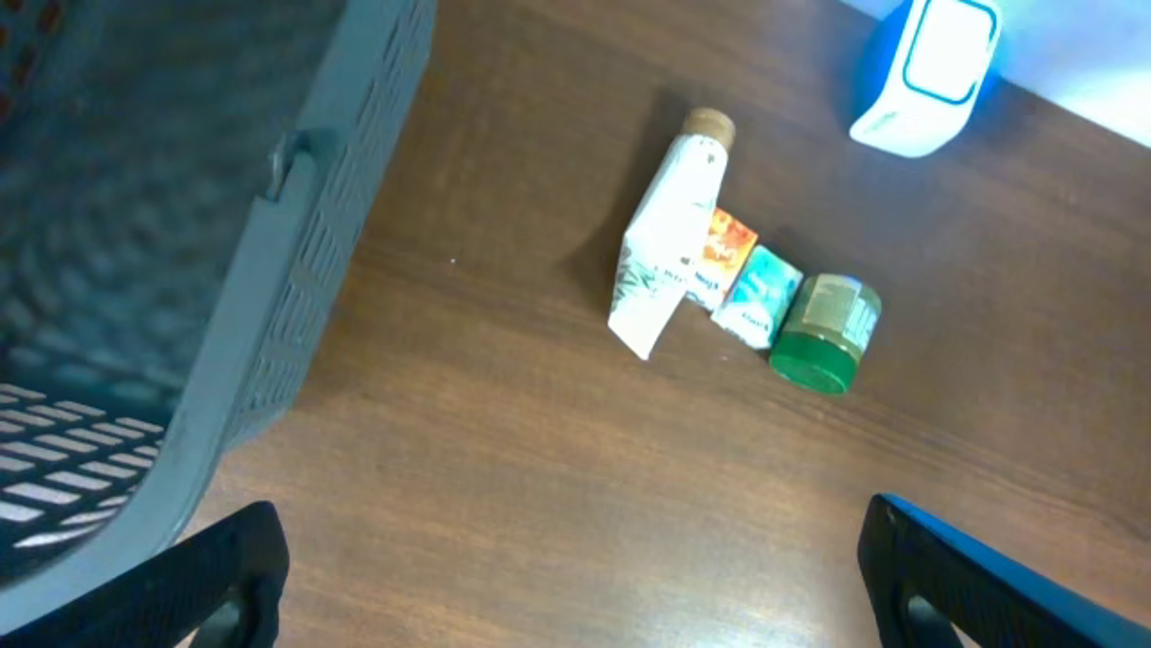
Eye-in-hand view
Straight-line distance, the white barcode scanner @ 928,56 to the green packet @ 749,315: 28.6cm.
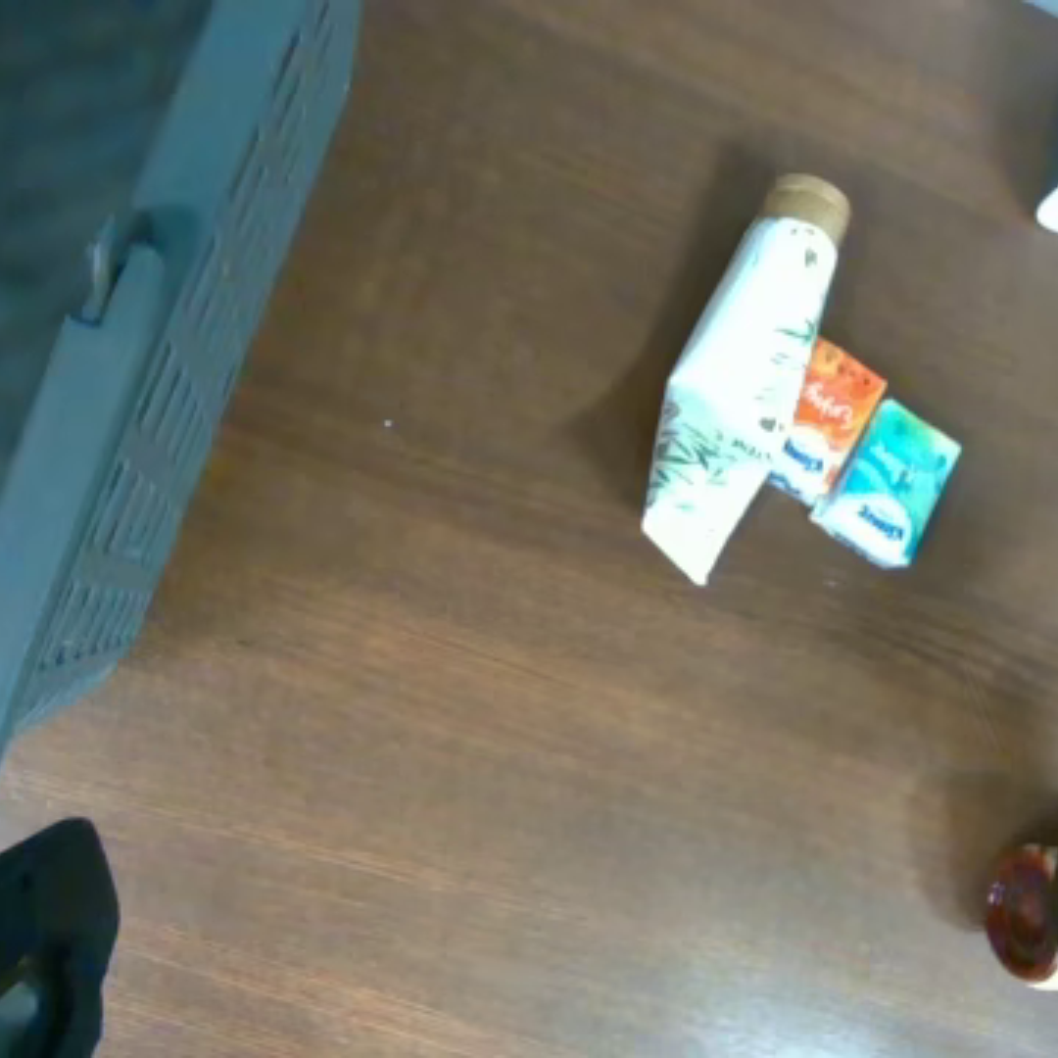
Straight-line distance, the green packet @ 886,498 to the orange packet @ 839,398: 5.7cm.
